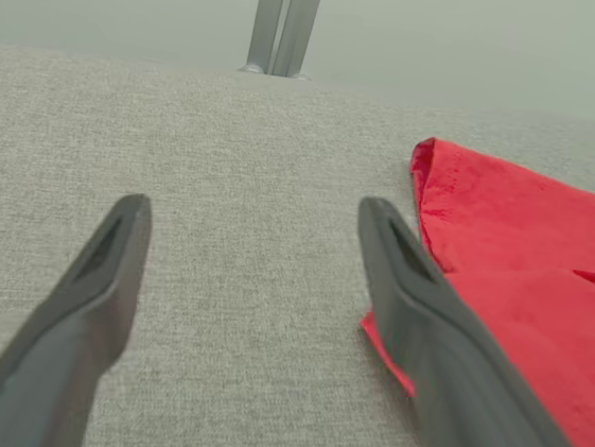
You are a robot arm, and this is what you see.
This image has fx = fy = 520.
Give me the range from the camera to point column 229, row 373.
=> roughly 184 mm
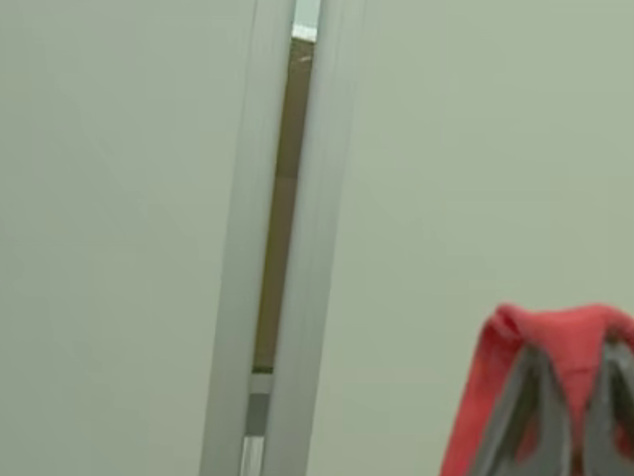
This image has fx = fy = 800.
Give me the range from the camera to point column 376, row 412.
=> roughly 714 mm
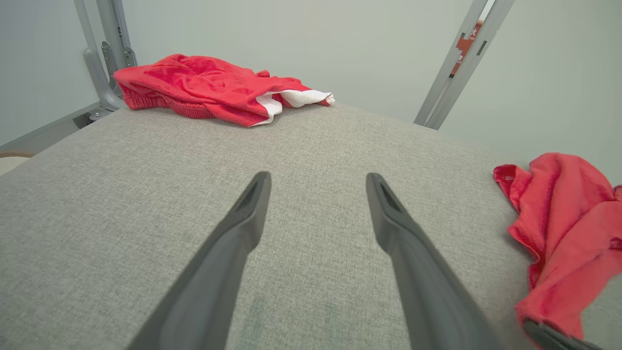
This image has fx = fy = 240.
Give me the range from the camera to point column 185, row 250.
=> roughly 171 mm
